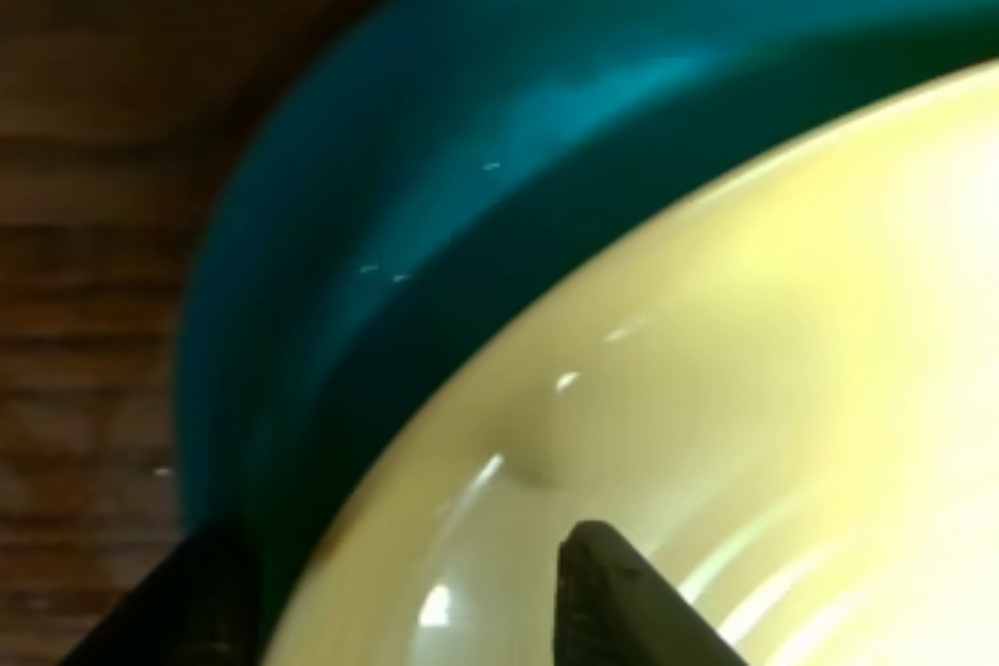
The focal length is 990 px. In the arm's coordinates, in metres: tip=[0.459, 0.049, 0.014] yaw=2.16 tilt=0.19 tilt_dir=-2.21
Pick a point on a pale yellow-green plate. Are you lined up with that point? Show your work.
Pale yellow-green plate: pixel (942, 385)
Where the gripper would land: (407, 494)
Gap right in the image: about 0.057 m
Gap up in the image: about 0.012 m
Image right, in the arm's axes = (cos(yaw), sin(yaw)) = (cos(2.16), sin(2.16)) = (-0.556, 0.831)
Image up, in the arm's axes = (-sin(yaw), cos(yaw)) = (-0.831, -0.556)
Move = gap right * image right + gap up * image up = 0.057 * (-0.556, 0.831) + 0.012 * (-0.831, -0.556) = (-0.042, 0.041) m
New position = tip + move = (0.459, 0.049) + (-0.042, 0.041) = (0.417, 0.090) m
Distance to move = sqrt((-0.042)^2 + 0.041^2) = 0.059 m
Lined up (within 0.02 m)? 0.059 >= 0.02, so no
